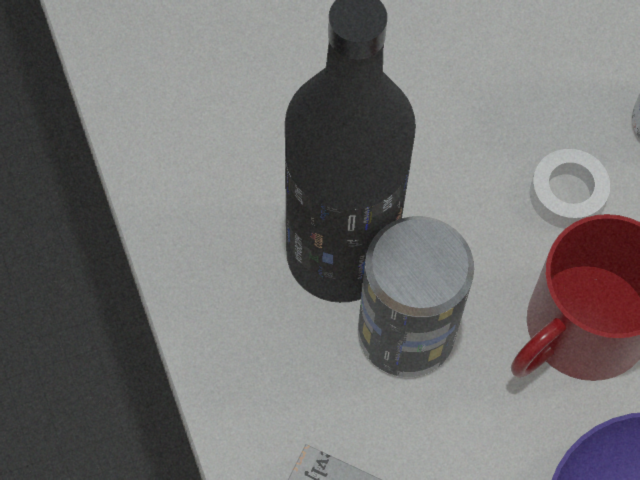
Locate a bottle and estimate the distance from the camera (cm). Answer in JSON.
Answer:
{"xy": [345, 155], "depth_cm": 82.6}

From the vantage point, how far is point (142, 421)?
5.796 ft

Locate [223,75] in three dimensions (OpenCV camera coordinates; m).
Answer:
(-0.070, -0.120, 1.081)

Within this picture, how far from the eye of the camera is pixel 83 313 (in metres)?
1.82

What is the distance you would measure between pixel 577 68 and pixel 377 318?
290 millimetres

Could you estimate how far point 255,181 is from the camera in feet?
3.43

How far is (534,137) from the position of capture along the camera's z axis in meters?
1.06

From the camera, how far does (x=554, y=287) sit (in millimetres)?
1013

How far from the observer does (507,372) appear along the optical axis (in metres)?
0.99

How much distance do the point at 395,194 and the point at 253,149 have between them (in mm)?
201

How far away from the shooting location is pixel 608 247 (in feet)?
3.24

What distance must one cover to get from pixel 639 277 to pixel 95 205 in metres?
1.02

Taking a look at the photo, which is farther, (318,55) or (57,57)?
(57,57)

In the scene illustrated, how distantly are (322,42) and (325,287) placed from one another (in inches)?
8.10

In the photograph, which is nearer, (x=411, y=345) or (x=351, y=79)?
(x=351, y=79)

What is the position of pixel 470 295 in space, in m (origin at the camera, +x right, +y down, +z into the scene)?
(0.103, 0.038, 1.014)

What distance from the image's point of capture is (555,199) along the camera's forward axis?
1.02 meters

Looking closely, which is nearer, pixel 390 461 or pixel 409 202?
pixel 390 461
